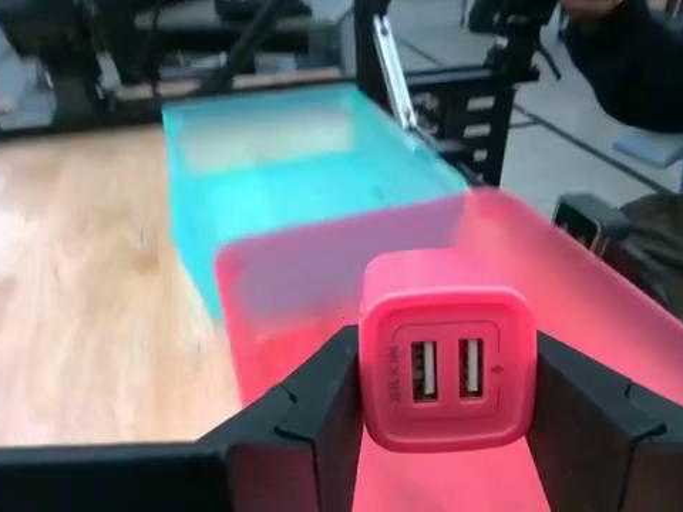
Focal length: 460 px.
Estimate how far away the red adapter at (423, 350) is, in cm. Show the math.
Physical size ≈ 3.3 cm
Endpoints: (359, 350), (535, 350)
Size in pixels = 535 − 359 = 176 px
Distance from the camera = focal length × physical size / size in pixels = 460 × 3.3 / 176 = 8.6 cm
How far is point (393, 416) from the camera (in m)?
0.086
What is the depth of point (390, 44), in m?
0.591
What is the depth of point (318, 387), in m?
0.074
